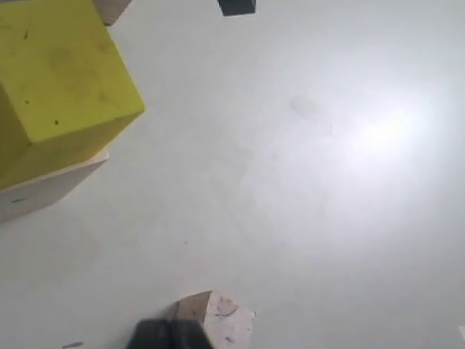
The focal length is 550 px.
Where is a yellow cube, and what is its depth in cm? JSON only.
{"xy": [37, 88], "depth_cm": 22.5}
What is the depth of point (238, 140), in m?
0.474
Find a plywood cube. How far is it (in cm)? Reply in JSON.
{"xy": [227, 322], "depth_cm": 36.3}
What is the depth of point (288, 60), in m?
0.542
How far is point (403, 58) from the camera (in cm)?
65.3
